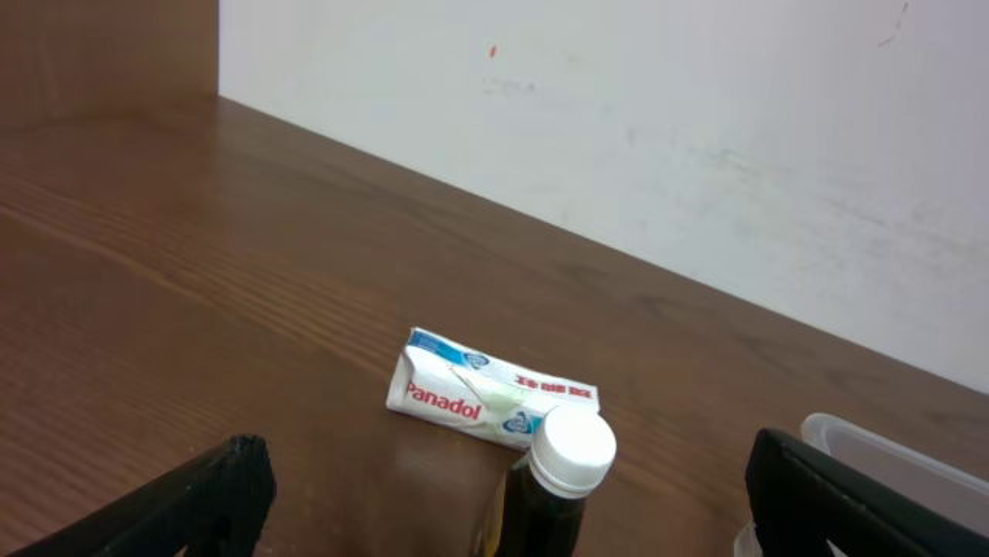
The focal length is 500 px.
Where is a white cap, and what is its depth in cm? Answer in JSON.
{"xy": [572, 457], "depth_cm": 18.1}
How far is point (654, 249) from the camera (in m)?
0.613
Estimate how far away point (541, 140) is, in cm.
59.2
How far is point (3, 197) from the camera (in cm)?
38.5
